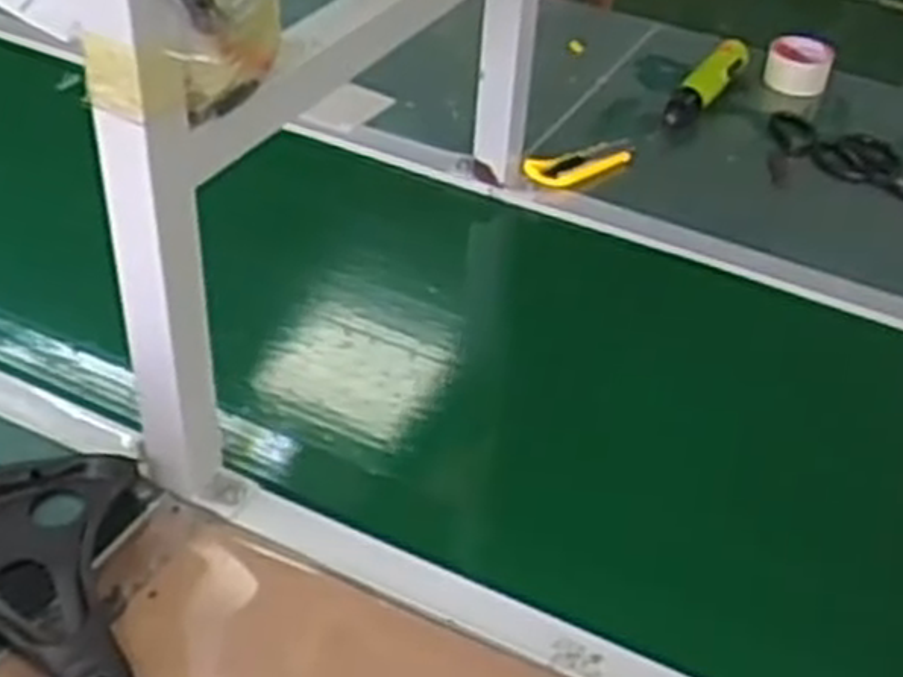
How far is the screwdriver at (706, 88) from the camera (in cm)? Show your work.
Opposite edges: (664, 125), (745, 44)
Real size across the line of sight ≈ 14.1 cm
Size in the image = √((745 - 664)² + (125 - 44)²) = 115 px
Focal length ≈ 1180 px
Depth = focal length × real size / size in the image = 1180 × 14.1 / 115 = 144.7 cm
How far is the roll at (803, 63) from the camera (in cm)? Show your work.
Opposite edges: (764, 65), (833, 65)
Real size across the line of sight ≈ 8.6 cm
Size in the image = 833 - 764 = 69 px
Depth = focal length × real size / size in the image = 1180 × 8.6 / 69 = 147.1 cm
